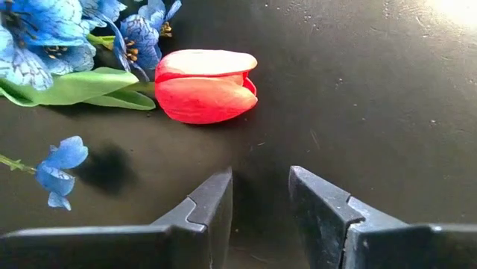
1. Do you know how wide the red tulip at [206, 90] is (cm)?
About 4.4 cm.
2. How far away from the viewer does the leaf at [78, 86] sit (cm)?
About 10.3 cm.
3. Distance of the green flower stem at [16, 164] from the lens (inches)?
About 5.0 in.
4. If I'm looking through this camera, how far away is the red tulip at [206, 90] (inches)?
About 3.9 in.
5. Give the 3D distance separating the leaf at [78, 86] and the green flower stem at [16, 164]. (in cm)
About 6.5 cm.
